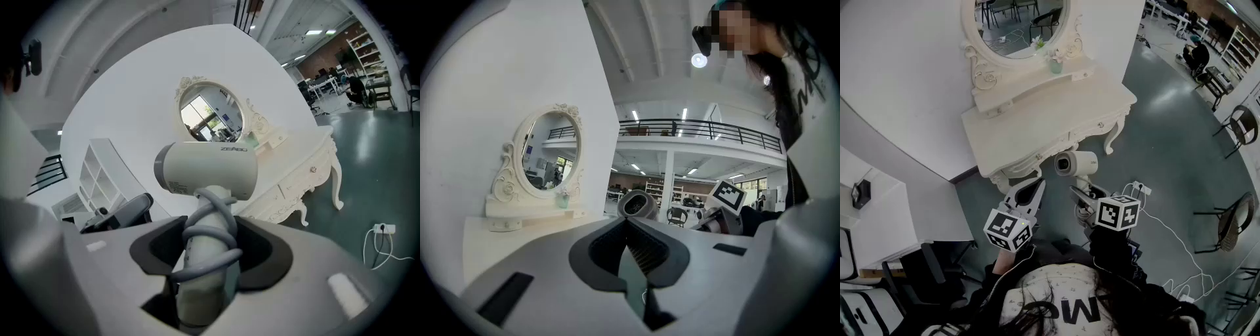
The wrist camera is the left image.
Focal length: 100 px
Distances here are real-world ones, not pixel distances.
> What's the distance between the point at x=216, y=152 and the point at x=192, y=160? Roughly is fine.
3 centimeters.
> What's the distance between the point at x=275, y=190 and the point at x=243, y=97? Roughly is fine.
68 centimeters.
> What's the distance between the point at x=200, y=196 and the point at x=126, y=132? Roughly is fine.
111 centimeters.
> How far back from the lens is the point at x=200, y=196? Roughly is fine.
10 centimeters.
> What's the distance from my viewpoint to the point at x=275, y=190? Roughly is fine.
41 centimeters.
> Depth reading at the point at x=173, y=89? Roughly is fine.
62 centimeters.
